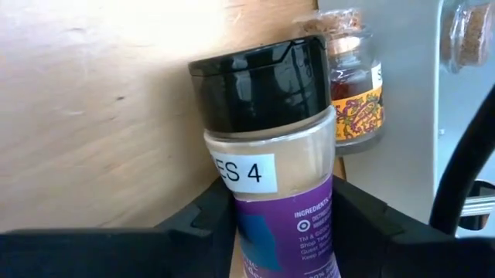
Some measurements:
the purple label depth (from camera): 3 inches
